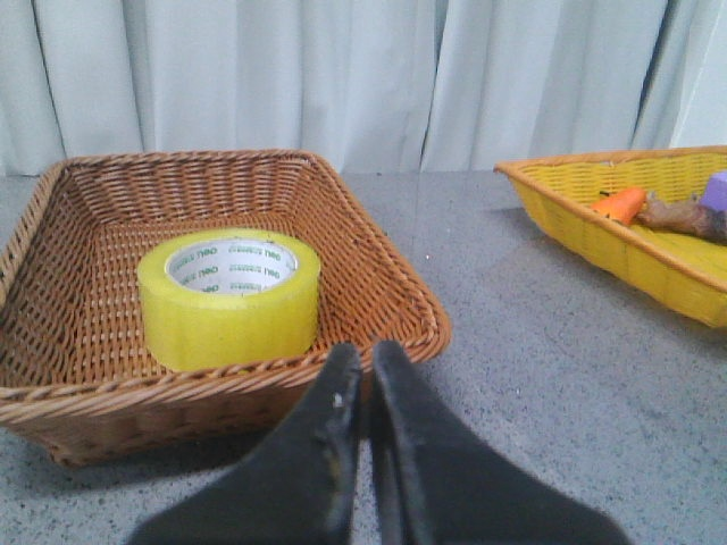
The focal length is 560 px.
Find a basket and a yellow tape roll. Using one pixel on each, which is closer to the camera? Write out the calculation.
Basket: at (84, 392), depth ~ 24.0 cm
Yellow tape roll: at (200, 324), depth ~ 31.2 cm
Comparison: 24.0 < 31.2
Closer to the camera: basket
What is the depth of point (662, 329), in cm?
44.7
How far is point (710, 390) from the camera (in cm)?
38.5
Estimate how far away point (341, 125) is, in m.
0.705
